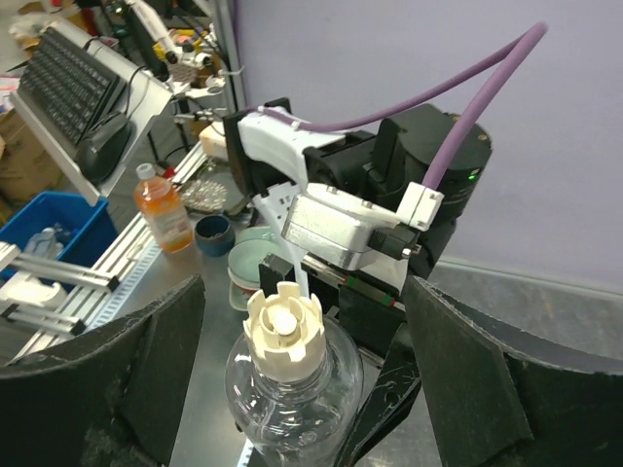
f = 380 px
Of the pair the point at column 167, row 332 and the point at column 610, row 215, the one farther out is the point at column 610, row 215.
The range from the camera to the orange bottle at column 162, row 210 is 75.4 centimetres.
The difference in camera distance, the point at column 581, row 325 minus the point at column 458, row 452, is 58.9 centimetres.
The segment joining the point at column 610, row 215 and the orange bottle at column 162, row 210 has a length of 83.8 centimetres.
